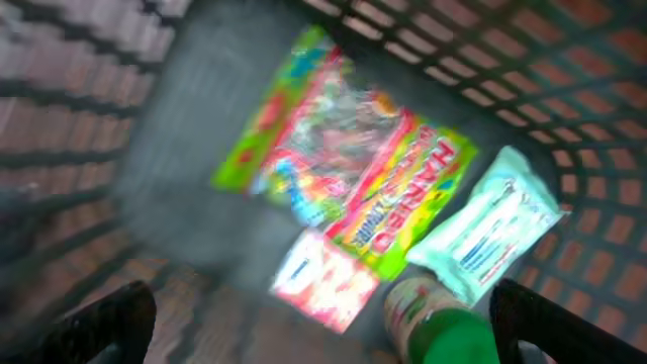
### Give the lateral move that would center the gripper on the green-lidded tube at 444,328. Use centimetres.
8.4 centimetres right, more or less.

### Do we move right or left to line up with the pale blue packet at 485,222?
I'd say right.

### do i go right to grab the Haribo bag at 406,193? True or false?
true

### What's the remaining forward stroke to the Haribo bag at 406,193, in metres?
The Haribo bag at 406,193 is 0.175 metres ahead.

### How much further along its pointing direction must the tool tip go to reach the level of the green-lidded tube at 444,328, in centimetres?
Around 8.8 centimetres to go.

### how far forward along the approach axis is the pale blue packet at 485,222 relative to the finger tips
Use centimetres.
Something like 16.1 centimetres.

